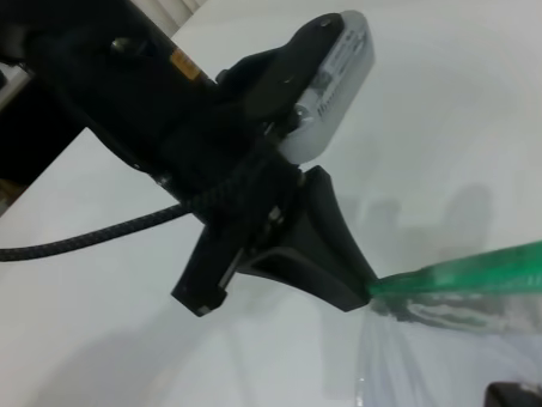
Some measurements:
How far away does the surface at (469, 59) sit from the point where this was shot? 54.5 cm
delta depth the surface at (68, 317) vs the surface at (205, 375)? 12.5 cm
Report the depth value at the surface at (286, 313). 49.8 cm
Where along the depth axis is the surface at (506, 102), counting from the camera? 50.2 cm
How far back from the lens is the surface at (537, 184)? 45.2 cm
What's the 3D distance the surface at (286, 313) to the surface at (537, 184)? 18.1 cm
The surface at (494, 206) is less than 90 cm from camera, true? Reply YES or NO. YES
